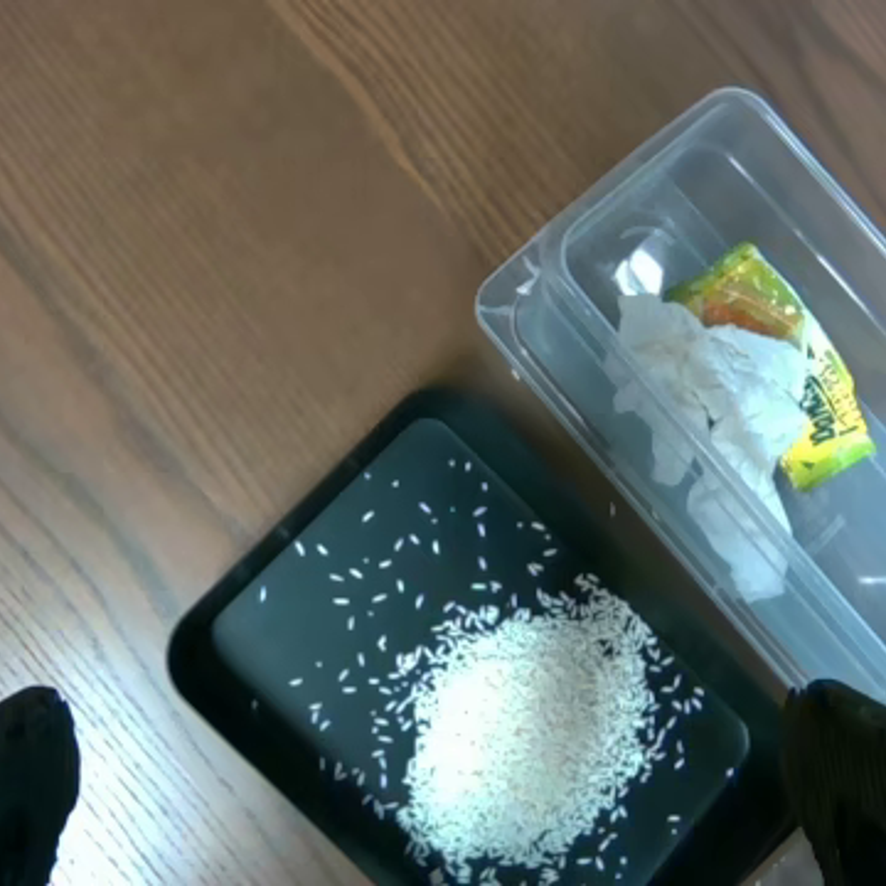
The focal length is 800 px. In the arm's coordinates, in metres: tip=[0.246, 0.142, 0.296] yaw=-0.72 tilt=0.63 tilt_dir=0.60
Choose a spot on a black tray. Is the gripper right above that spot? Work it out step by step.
Black tray: at (252, 643)
Spot straight below the gripper: (308, 603)
Error right in the image ≈ -0.027 m
Error up in the image ≈ -0.020 m
Image right, in the arm's axes = (cos(yaw), sin(yaw)) = (cos(-0.72), sin(-0.72)) = (0.752, -0.659)
Image up, in the arm's axes = (-sin(yaw), cos(yaw)) = (0.659, 0.752)
Move = error right * image right + error up * image up = -0.027 * (0.752, -0.659) + (-0.020) * (0.659, 0.752) = (-0.033, 0.003) m
New position = tip + move = (0.246, 0.142) + (-0.033, 0.003) = (0.213, 0.145) m
Distance to move = sqrt((-0.033)^2 + 0.003^2) = 0.033 m
Lined up (within 0.02 m)? 0.033 >= 0.02, so no
